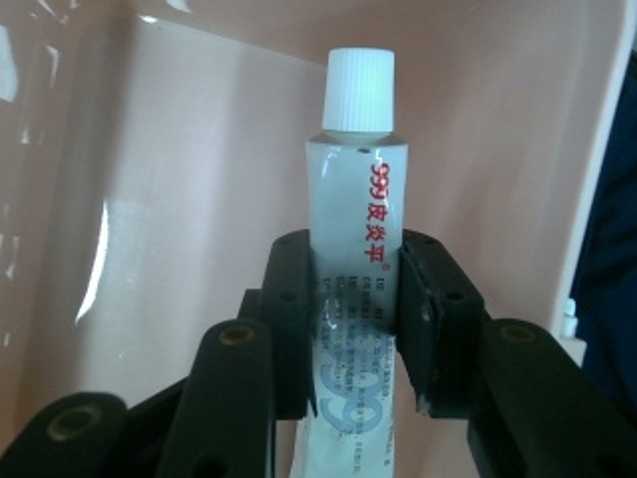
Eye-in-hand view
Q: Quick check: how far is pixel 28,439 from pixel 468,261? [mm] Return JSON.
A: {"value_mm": 119}
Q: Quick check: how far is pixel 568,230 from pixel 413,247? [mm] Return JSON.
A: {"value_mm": 37}
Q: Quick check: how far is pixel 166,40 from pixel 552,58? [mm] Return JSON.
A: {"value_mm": 152}
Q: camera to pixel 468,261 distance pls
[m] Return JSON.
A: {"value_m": 0.137}
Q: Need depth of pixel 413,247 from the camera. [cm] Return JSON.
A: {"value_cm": 9.5}
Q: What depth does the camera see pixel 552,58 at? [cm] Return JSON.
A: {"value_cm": 11.2}
